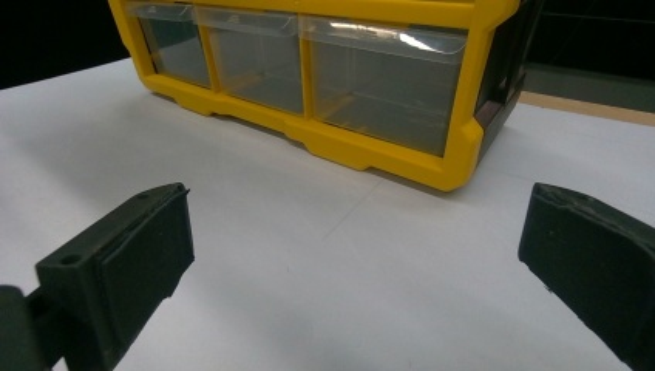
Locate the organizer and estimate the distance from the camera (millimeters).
x=371, y=155, 248 millimeters
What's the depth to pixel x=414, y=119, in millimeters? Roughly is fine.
224
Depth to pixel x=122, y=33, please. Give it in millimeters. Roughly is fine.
375
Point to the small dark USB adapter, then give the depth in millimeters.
No small dark USB adapter in view.
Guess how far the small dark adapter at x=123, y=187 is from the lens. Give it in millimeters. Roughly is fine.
Not in the image.
